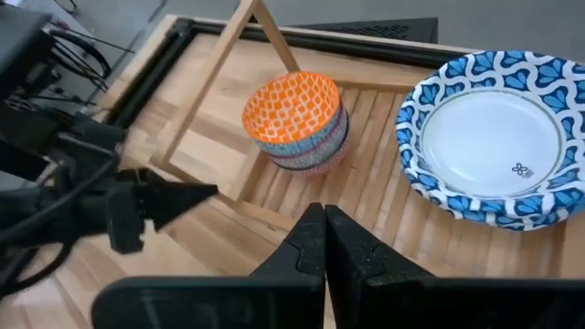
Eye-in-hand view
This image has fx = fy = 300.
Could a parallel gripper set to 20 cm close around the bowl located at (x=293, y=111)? yes
